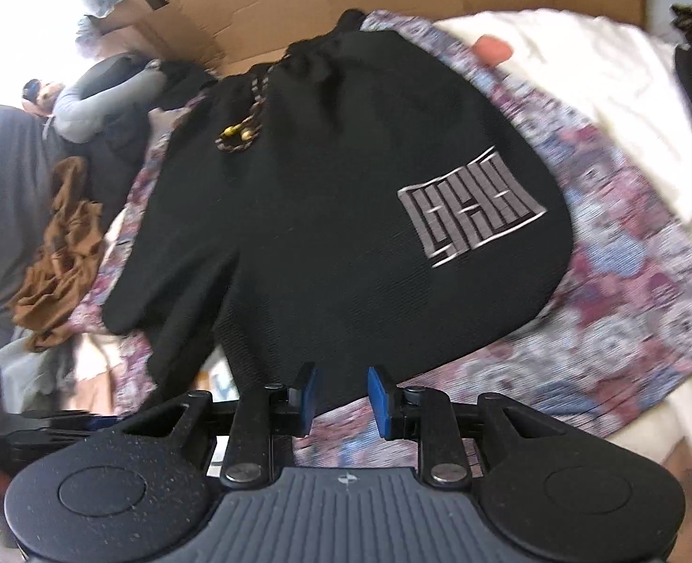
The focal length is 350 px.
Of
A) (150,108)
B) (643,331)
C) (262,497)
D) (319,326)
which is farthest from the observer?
(150,108)

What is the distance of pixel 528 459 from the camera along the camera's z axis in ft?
0.179

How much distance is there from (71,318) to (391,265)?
46.9 centimetres

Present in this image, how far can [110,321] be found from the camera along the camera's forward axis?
0.382m

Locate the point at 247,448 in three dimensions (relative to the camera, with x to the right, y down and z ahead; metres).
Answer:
(-0.020, 0.033, 0.063)

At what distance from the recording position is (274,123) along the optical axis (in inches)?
14.55

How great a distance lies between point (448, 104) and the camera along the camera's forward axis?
283 mm

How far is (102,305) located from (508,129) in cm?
51.8

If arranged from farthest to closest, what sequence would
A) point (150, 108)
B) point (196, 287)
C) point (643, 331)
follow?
1. point (150, 108)
2. point (196, 287)
3. point (643, 331)

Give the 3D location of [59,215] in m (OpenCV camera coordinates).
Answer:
(-0.476, -0.113, 0.435)

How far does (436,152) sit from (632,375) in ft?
0.744

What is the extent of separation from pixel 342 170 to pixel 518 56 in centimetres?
22.7

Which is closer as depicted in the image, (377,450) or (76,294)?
(377,450)

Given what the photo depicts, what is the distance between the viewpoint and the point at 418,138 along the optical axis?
28.6cm

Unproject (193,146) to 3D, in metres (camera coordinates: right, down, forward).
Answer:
(-0.211, -0.189, 0.435)

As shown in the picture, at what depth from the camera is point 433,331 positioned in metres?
0.232

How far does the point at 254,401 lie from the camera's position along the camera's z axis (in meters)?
0.085

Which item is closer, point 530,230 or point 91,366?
point 530,230

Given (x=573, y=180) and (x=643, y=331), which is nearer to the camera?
(x=643, y=331)

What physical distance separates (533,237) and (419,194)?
0.095 m

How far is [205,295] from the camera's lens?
32.2 centimetres

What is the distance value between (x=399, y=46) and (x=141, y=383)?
0.474 m

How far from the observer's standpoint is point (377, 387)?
0.112m
